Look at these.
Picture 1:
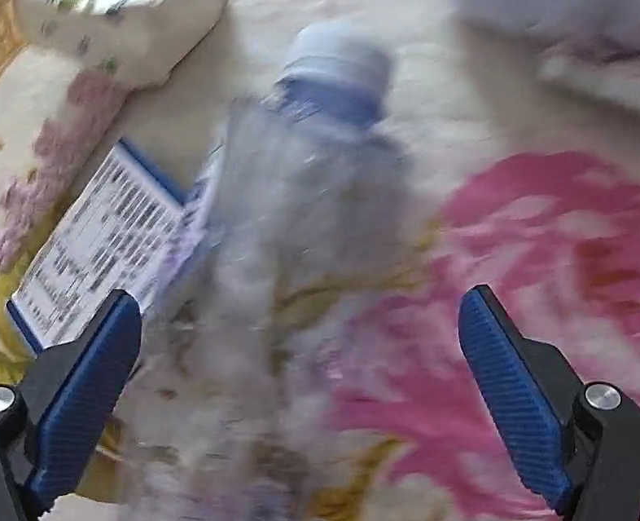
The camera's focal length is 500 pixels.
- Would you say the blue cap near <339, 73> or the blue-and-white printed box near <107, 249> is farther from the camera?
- The blue-and-white printed box lies farther out.
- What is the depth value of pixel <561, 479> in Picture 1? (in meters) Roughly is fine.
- Around 0.07 metres.
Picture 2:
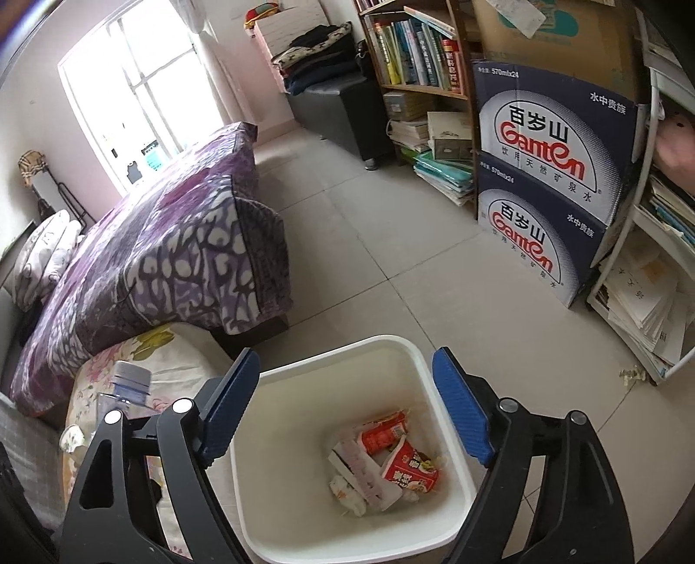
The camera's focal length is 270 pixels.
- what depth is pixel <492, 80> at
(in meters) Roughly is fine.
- 0.36 metres.
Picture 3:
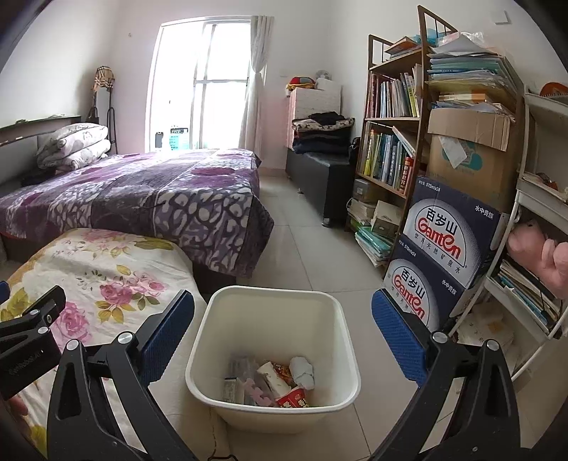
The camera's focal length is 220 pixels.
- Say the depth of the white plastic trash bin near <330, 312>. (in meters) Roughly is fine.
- Roughly 0.37 metres from the viewpoint.
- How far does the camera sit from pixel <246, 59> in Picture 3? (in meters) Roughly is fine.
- The depth is 1.99 metres.
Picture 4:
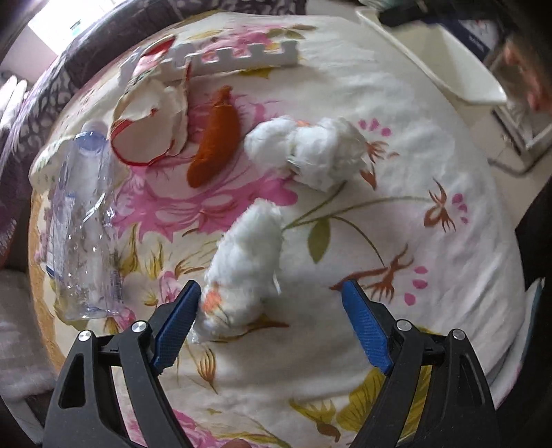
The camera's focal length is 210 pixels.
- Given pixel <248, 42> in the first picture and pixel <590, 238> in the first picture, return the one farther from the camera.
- It's pixel <248, 42> in the first picture.
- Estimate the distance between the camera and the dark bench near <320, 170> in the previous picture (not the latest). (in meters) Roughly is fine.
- 1.30 metres or so.
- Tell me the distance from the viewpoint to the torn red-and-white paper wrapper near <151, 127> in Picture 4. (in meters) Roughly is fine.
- Its depth is about 0.12 metres.
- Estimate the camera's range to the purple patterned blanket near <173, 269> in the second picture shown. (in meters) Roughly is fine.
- The camera is 0.41 metres from the purple patterned blanket near <173, 269> in the second picture shown.
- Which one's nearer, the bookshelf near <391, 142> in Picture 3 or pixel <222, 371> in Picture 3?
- Pixel <222, 371> in Picture 3, by the look of it.
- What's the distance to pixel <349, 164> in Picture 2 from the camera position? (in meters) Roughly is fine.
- Approximately 1.19 metres.
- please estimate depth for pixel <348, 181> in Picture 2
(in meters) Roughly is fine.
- Its depth is about 1.07 metres.
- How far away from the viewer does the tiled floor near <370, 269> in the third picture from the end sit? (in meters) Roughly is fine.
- The camera is 0.72 metres from the tiled floor near <370, 269> in the third picture from the end.
